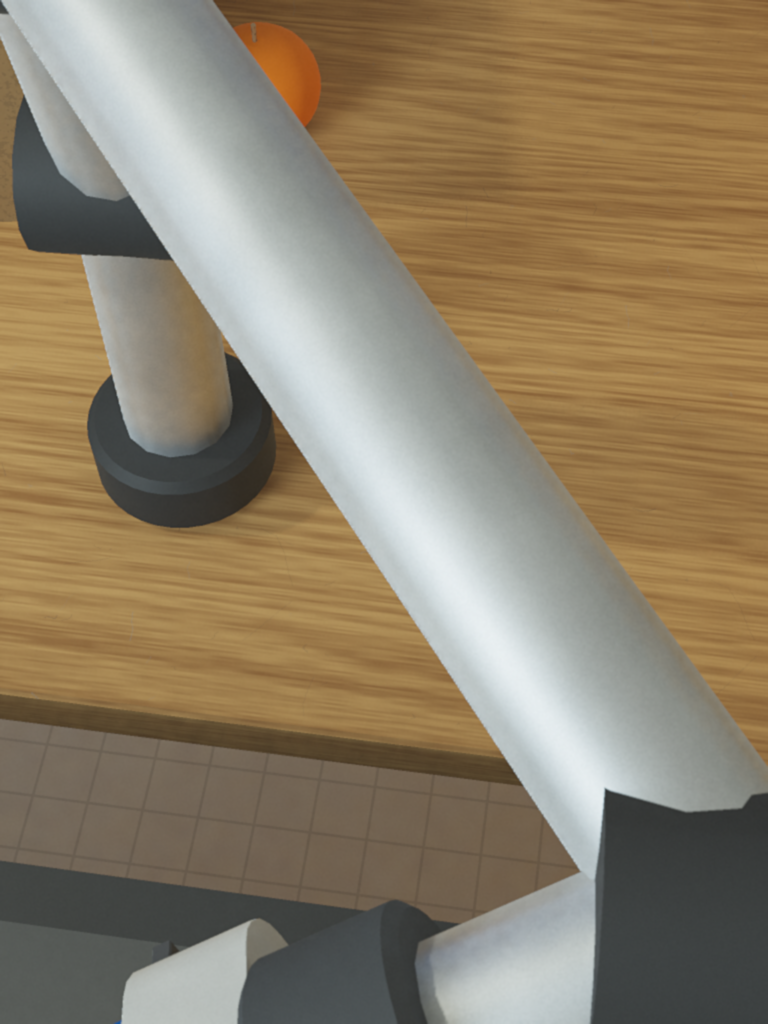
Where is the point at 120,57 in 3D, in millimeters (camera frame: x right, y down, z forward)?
(-68, -118, 427)

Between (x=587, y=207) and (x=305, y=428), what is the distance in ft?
1.561

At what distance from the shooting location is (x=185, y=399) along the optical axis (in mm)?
687

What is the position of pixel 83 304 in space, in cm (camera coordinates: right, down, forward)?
(-14.8, -10.2, 81.2)

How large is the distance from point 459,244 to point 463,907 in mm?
678

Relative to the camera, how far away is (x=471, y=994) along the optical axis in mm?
358

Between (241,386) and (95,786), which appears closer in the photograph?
(241,386)

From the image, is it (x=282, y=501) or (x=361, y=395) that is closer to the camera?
(x=361, y=395)

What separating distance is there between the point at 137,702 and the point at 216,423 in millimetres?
124

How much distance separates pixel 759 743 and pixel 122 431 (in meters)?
0.304

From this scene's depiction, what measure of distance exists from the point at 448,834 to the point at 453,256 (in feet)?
2.200

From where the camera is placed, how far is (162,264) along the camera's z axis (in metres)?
0.617

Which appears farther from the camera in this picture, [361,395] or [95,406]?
[95,406]

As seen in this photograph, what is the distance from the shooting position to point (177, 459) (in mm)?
718

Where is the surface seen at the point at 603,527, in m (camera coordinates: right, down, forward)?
(0.098, 0.007, 0.736)

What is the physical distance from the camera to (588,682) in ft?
1.189

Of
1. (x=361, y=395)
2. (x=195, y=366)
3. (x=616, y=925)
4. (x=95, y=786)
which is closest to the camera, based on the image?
(x=616, y=925)

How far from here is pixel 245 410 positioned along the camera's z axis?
0.732 meters

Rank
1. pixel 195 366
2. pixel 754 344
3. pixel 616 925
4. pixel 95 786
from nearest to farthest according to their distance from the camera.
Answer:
pixel 616 925 → pixel 195 366 → pixel 754 344 → pixel 95 786

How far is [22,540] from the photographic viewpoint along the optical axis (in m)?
0.739

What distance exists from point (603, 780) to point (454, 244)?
20.06 inches

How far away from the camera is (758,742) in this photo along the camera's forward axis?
678mm

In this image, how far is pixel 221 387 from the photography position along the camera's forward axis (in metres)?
0.703
